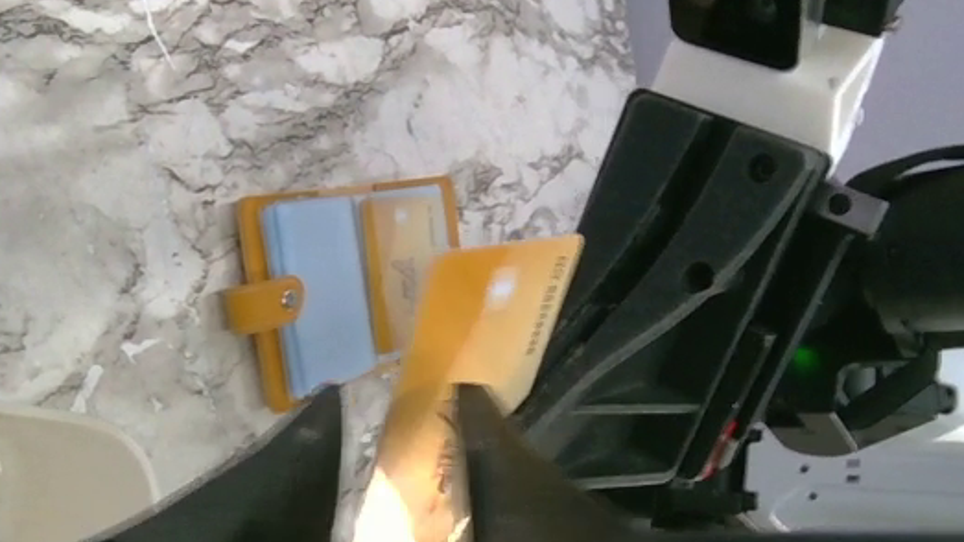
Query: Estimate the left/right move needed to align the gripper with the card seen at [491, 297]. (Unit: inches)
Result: 0.7 in right
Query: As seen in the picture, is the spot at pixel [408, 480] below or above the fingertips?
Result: below
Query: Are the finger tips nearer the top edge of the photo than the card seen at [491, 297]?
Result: no
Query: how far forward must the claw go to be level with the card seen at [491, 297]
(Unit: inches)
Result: about 0.7 in
